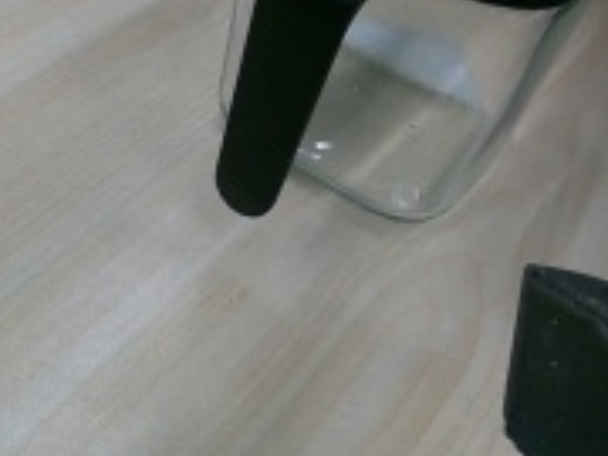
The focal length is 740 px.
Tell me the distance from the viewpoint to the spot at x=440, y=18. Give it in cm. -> 15.9
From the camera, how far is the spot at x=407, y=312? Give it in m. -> 0.184
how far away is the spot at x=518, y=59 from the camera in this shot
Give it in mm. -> 166
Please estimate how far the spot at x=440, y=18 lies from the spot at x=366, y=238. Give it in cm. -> 6.0
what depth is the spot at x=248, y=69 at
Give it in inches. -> 5.7
